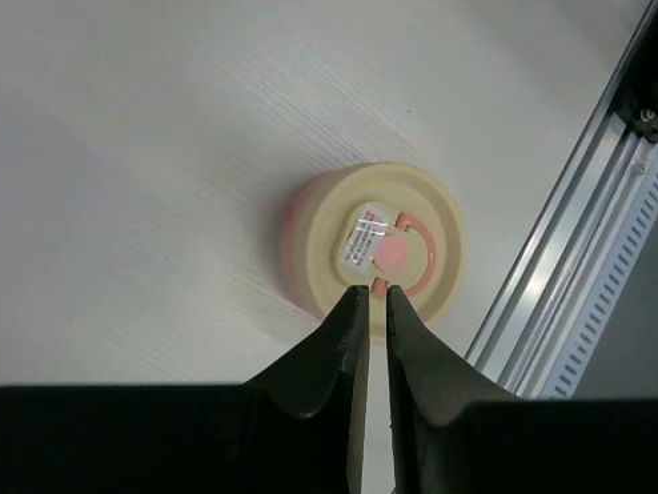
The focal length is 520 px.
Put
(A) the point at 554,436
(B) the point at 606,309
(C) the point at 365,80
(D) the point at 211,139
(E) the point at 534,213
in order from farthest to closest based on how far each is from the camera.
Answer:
(B) the point at 606,309 → (E) the point at 534,213 → (C) the point at 365,80 → (D) the point at 211,139 → (A) the point at 554,436

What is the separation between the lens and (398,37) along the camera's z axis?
38.6cm

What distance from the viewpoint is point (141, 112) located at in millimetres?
326

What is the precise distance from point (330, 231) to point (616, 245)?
327mm

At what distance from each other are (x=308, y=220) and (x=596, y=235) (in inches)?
12.22

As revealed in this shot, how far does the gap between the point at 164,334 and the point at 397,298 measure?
24.4 centimetres

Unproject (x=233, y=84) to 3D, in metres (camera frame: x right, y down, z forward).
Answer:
(-0.062, -0.107, 0.345)

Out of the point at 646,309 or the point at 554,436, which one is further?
the point at 646,309

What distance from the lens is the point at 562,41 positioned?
44.5 centimetres

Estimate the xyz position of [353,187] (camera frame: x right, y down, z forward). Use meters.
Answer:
(0.015, -0.036, 0.315)

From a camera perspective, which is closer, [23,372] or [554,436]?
[554,436]

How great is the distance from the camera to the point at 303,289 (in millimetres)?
319

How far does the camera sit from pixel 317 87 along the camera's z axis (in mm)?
366

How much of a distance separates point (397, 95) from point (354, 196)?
116 mm

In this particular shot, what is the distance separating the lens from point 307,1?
14.10 inches

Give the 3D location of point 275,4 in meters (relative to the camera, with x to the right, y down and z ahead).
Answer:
(-0.036, -0.164, 0.350)

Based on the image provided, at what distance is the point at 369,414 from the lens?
40.1 centimetres

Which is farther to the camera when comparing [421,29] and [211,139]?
[421,29]

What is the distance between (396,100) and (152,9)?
0.176 meters

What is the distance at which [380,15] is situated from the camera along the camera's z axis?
37.9 cm

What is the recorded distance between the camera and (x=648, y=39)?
18.72 inches

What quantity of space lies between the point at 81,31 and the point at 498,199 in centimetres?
32.5

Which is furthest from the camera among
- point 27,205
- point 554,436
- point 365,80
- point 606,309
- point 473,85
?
point 606,309
